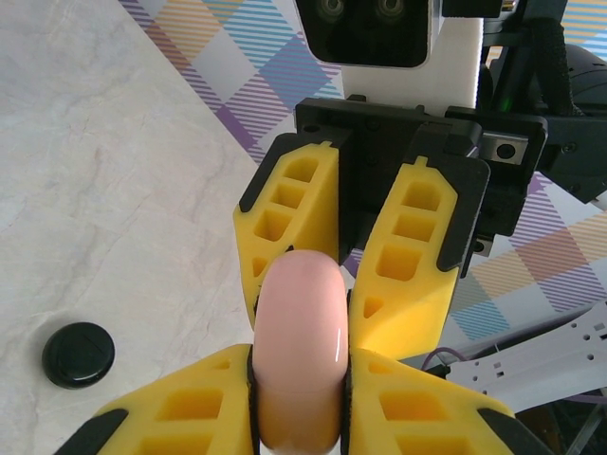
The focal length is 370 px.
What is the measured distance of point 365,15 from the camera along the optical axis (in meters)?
0.11

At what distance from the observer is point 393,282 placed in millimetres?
98

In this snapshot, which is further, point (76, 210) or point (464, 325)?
point (464, 325)

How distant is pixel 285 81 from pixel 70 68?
1.056ft

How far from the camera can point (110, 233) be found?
362 millimetres

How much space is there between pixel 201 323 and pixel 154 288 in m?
0.06

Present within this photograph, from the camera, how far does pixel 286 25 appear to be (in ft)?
1.91

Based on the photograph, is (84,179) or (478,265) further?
(478,265)

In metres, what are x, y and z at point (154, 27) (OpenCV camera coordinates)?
(-0.246, -0.343, 0.631)

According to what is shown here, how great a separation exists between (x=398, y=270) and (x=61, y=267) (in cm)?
30.8

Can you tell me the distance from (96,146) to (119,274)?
0.15 meters

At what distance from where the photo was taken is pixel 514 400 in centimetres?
41.8

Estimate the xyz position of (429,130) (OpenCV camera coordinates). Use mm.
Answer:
(44, -33, 125)

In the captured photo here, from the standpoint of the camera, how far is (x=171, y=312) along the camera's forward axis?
37.2cm

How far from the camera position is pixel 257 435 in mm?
74

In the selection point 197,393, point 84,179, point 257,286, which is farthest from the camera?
point 84,179

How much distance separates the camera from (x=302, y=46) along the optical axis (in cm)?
59.3

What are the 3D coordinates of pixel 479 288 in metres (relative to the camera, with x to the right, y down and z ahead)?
(0.361, 0.119, 0.738)

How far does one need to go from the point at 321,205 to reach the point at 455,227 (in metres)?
0.04

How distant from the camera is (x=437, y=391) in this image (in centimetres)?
6.6

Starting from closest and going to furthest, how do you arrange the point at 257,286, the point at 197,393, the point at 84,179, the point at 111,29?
the point at 197,393 < the point at 257,286 < the point at 84,179 < the point at 111,29

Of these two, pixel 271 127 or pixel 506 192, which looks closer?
pixel 506 192

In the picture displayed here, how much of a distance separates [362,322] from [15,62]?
0.45 meters
